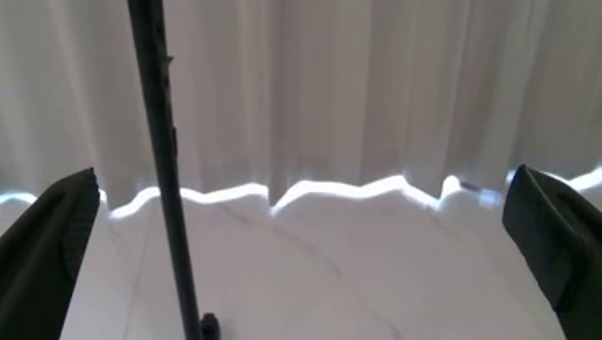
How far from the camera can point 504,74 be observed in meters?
1.303

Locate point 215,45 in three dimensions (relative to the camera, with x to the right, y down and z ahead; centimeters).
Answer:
(-19.8, -28.5, 123.1)

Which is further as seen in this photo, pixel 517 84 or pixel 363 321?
pixel 517 84

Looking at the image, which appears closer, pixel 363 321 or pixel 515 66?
pixel 363 321

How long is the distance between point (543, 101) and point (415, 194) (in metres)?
0.384

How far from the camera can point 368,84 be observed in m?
1.310

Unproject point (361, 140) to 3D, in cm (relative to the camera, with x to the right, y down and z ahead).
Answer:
(15.1, -7.3, 137.9)

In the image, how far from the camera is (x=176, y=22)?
1177mm

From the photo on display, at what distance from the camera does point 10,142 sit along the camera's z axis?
131.4 centimetres

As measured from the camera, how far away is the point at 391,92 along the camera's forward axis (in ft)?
4.389

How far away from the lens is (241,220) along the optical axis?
4.344 feet

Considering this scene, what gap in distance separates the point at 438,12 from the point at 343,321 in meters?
0.709

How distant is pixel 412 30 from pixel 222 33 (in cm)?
43.7

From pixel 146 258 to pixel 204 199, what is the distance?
255mm

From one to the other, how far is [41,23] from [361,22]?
0.716 meters

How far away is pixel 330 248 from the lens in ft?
4.060

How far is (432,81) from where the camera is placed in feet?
4.292

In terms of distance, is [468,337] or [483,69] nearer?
[468,337]

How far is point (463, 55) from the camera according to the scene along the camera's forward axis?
127.8cm

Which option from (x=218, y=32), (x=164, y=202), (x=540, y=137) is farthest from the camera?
(x=540, y=137)

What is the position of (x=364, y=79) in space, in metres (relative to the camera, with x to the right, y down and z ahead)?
(0.149, -0.212, 1.296)

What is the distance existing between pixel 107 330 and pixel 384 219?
0.700 metres

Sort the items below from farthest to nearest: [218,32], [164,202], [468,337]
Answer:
[218,32] → [468,337] → [164,202]
